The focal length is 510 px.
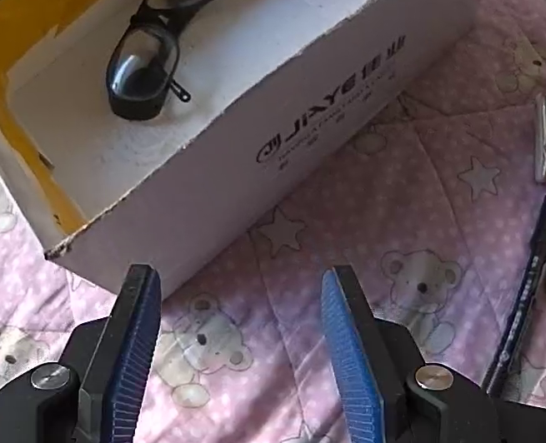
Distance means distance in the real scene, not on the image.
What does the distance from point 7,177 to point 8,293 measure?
140 mm

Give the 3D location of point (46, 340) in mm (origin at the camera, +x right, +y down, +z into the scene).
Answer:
(-141, 80, 298)

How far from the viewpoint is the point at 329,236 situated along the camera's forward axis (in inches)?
11.97

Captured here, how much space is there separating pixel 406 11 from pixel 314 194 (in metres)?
0.124

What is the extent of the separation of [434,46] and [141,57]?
0.200m

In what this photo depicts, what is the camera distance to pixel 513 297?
0.908 feet

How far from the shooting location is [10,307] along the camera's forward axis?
0.307 metres

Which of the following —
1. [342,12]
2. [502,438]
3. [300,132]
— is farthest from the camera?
[342,12]

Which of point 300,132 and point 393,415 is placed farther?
point 300,132

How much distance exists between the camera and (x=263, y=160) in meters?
0.250

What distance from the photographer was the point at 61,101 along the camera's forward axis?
1.177 ft

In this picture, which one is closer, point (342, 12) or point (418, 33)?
point (418, 33)

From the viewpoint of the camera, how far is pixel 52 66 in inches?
14.66

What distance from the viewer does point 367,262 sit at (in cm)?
29.5

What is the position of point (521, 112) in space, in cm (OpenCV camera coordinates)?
(16.9, -6.8, 31.4)

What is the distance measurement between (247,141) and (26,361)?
20.5 centimetres

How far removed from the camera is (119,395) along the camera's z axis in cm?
8.2

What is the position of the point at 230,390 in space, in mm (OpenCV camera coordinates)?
(-22, 96, 278)

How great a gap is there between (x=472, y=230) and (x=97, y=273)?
212mm

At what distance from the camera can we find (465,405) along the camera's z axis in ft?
0.249

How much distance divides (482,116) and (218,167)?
0.641 ft

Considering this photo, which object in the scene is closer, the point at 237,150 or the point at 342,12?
the point at 237,150

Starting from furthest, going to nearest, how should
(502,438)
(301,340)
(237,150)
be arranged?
(301,340) > (237,150) > (502,438)
